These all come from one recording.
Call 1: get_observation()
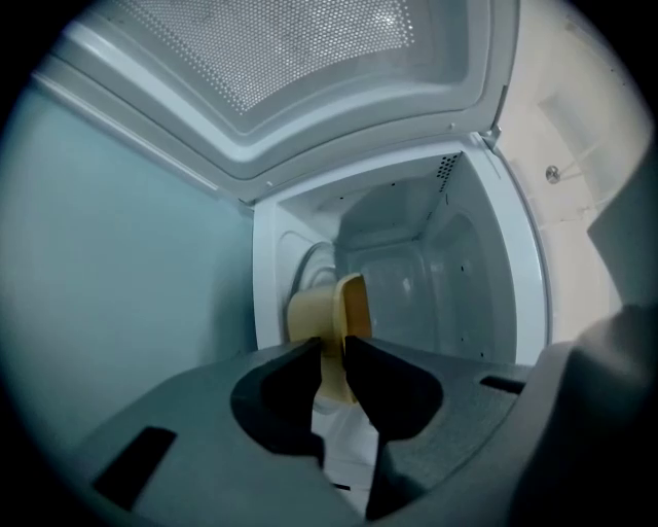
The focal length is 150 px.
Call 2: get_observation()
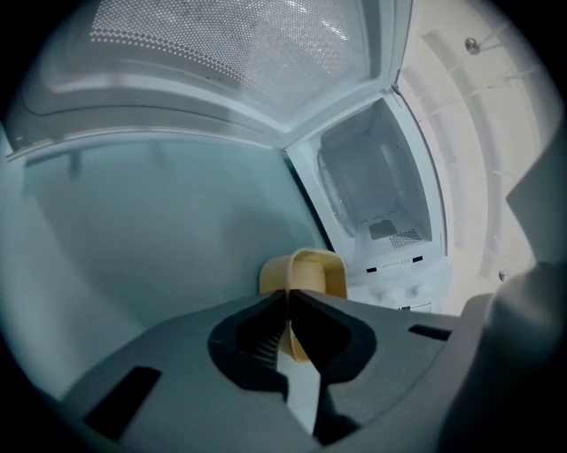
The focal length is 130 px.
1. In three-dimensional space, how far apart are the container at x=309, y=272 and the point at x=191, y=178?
7.4 in.
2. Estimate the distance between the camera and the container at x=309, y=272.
7.4 in.
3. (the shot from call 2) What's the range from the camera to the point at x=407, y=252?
8.5 in.
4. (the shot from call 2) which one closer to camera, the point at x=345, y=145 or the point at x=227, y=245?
The point at x=227, y=245.
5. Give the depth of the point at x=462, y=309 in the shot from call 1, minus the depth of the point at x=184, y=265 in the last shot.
3.7 in.
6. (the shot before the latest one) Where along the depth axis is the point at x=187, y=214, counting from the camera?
4.0 in.
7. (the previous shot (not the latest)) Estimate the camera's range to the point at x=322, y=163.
4.4 in.
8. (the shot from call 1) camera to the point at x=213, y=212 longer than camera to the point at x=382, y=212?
No.
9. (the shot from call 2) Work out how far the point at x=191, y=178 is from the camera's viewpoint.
4.4 in.
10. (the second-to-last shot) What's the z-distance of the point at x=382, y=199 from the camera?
7.6 in.
